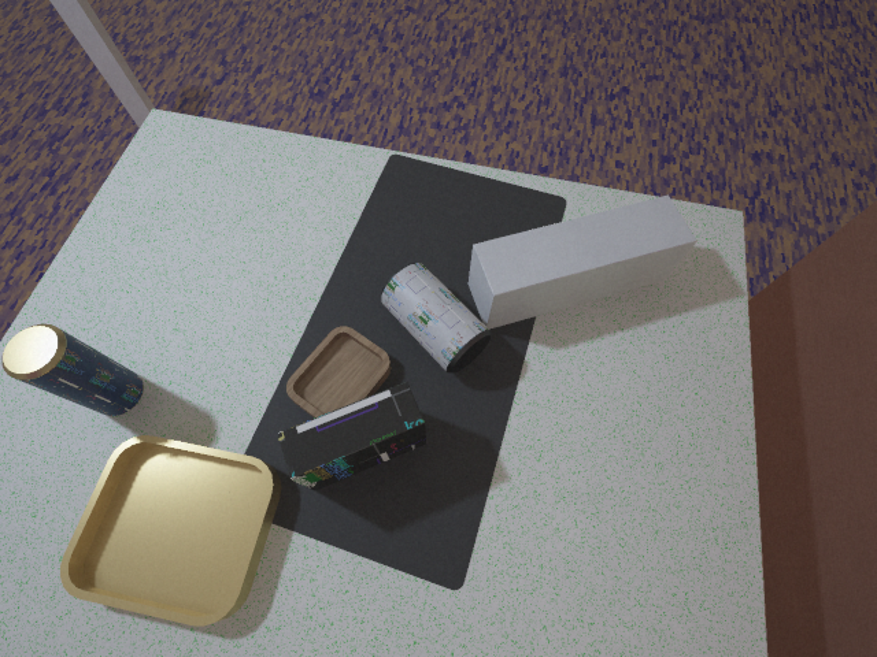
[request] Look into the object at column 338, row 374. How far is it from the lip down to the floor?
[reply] roughly 1.2 cm
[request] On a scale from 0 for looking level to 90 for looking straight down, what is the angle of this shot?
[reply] roughly 65 deg
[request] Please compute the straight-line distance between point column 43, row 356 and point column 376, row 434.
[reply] roughly 29.6 cm
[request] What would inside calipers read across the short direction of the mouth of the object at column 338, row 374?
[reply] roughly 6.7 cm
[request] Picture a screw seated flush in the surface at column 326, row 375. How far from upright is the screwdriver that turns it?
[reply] roughly 0 deg
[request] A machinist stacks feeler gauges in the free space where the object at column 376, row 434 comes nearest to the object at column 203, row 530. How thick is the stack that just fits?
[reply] roughly 3.0 cm
